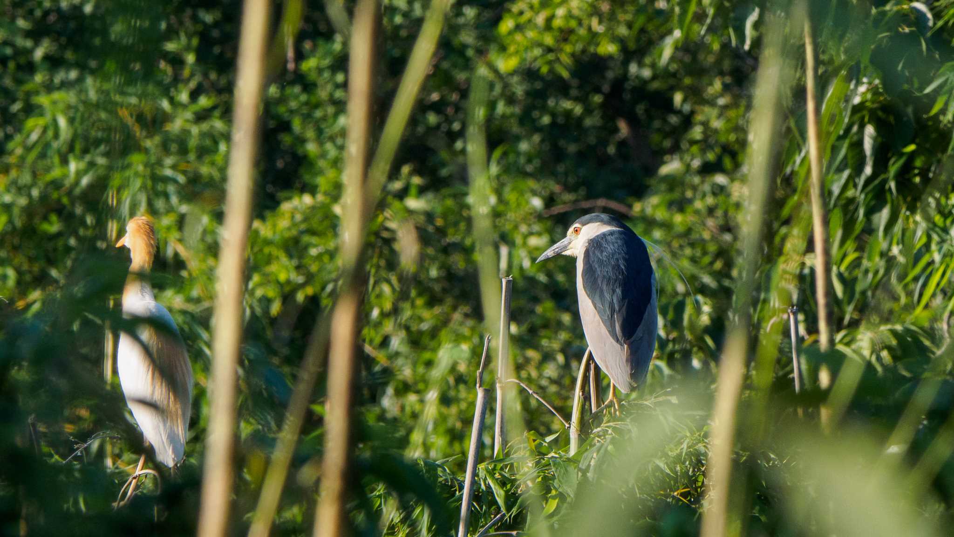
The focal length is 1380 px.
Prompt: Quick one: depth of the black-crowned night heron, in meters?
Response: About 3.02 metres from the camera.

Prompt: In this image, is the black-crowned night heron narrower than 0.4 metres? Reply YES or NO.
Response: YES

